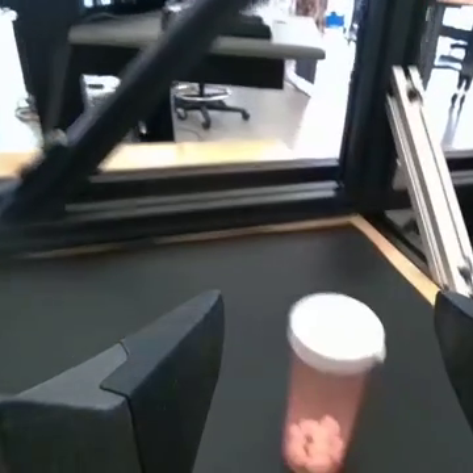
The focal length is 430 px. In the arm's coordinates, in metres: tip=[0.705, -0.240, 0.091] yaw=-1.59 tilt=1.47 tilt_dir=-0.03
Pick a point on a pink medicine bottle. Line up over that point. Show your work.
Pink medicine bottle: at (331, 385)
Spot straight below the gripper: (320, 359)
Gap right in the image: about 0.004 m
Gap up in the image: about -0.001 m
Image right, in the arm's axes = (cos(yaw), sin(yaw)) = (cos(-1.59), sin(-1.59)) = (-0.019, -1.000)
Image up, in the arm's axes = (-sin(yaw), cos(yaw)) = (1.000, -0.019)
Move = gap right * image right + gap up * image up = 0.004 * (-0.019, -1.000) + (-0.001) * (1.000, -0.019) = (-0.001, -0.004) m
Target = tip + move = (0.705, -0.240) + (-0.001, -0.004) = (0.704, -0.244) m
Distance to move = sqrt((-0.001)^2 + (-0.004)^2) = 0.004 m
Lined up before the move (within 0.02 m)? 0.004 < 0.02, so yes
